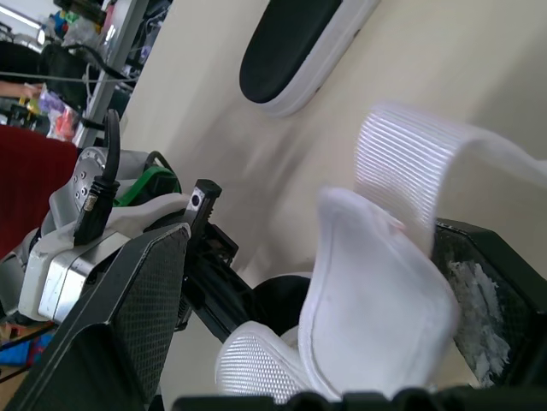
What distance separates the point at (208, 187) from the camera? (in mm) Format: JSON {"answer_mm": 182}
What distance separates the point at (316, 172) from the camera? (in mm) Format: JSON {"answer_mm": 223}
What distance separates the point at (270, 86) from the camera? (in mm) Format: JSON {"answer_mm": 242}
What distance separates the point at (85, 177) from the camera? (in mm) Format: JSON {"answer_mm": 246}
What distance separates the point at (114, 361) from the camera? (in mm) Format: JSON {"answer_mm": 62}
